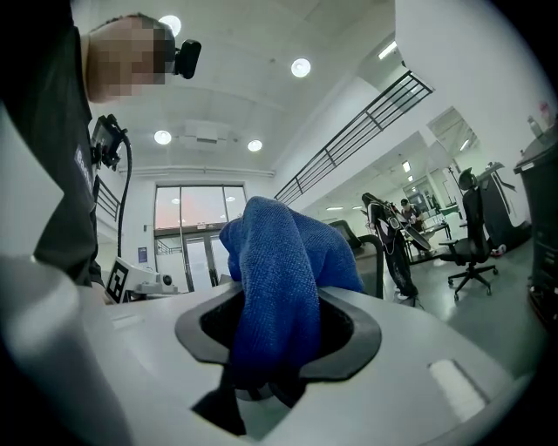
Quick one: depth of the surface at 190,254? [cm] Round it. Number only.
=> 373
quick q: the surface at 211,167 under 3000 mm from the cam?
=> no
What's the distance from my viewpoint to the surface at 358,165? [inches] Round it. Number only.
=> 109
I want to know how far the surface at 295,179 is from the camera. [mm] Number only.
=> 4759
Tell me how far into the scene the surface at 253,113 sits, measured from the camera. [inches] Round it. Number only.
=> 144
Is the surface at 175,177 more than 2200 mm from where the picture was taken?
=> yes
